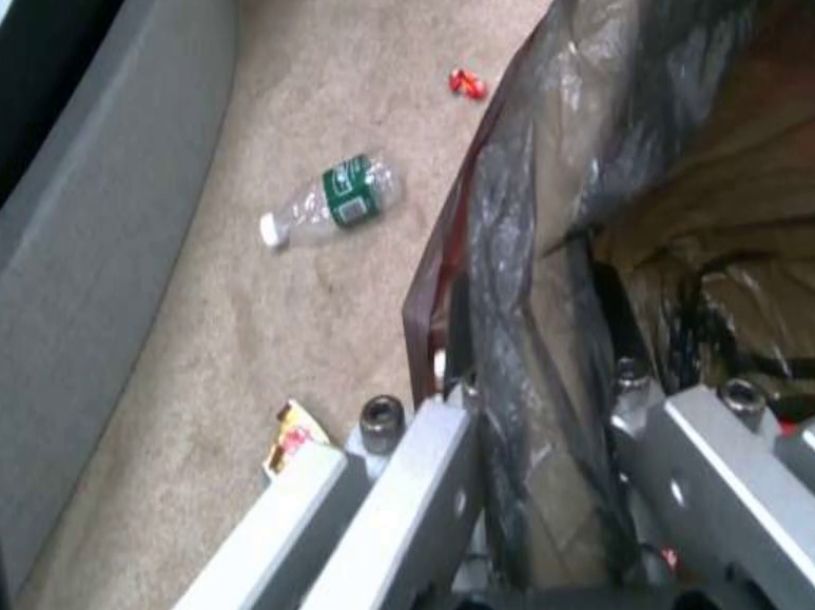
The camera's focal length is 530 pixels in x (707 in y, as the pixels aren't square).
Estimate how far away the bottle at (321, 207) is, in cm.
68.0
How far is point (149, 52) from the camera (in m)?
0.67
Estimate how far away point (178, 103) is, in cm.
73.0
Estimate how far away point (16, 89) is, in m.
0.51
